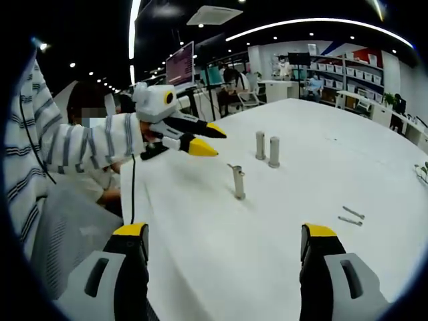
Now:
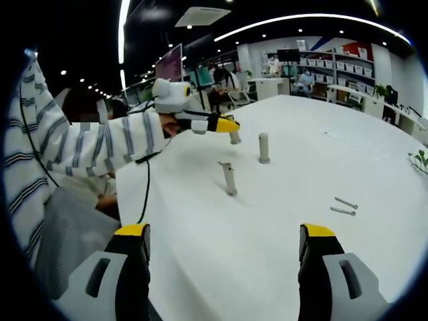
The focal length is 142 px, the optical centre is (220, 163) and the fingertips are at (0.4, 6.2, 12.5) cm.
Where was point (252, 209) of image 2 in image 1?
[259, 214]
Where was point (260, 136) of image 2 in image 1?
[271, 139]
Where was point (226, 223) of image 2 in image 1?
[232, 226]
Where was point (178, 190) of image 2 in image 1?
[185, 190]
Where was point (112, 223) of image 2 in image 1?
[113, 220]
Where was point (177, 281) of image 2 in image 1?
[176, 283]
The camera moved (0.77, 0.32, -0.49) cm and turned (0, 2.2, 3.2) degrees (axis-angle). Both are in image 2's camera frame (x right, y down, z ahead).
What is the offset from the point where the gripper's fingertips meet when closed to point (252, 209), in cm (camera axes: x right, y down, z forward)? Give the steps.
Same point in image 1: (259, 214)
Lens distortion: small
Without the rotation = (259, 214) rotated by (0, -2.2, -3.2) degrees = (256, 211)
Shift in x = 256 - 252 = 4 px, too small to triangulate
Depth by eye ≈ 21.4 cm
Right of the camera ≈ 5.0 cm
Down from the camera ≈ 7.3 cm
Offset = (right, down, depth) - fingertips = (5.0, 7.3, 21.4) - (0.4, 6.2, 12.5) = (4.6, 1.1, 8.9) cm
Is that point where the fingertips would close? no
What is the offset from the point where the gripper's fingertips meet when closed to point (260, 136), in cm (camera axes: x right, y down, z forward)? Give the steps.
Same point in image 1: (271, 139)
Lens distortion: small
Without the rotation = (271, 139) rotated by (0, -2.2, -3.2) degrees = (264, 137)
Shift in x = 264 - 260 = 4 px, too small to triangulate
Depth by eye ≈ 27.5 cm
Right of the camera ≈ 8.0 cm
Down from the camera ≈ -5.6 cm
Offset = (right, down, depth) - fingertips = (8.0, -5.6, 27.5) - (0.4, 6.2, 12.5) = (7.6, -11.8, 15.0) cm
Is that point where the fingertips would close? no
